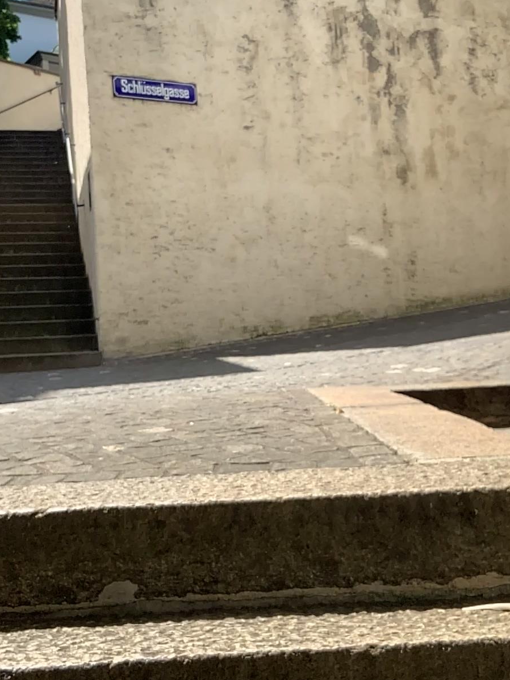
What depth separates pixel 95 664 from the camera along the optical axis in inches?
53.4

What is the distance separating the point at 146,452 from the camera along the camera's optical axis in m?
2.20

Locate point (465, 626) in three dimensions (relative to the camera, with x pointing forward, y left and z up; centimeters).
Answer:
(142, -33, -45)

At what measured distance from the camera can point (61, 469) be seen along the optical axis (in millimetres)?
2019

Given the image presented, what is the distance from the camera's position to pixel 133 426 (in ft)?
8.54

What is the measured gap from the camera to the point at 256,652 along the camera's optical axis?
136cm

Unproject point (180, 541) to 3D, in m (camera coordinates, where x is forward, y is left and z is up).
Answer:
(1.60, 0.13, -0.36)

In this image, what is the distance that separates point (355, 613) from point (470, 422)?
34.2 inches

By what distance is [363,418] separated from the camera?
246cm

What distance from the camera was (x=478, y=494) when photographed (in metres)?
1.61

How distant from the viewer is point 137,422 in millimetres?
2670

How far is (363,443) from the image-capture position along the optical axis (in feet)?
7.05

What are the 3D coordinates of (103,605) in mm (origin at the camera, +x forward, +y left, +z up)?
(1609, 268, -471)
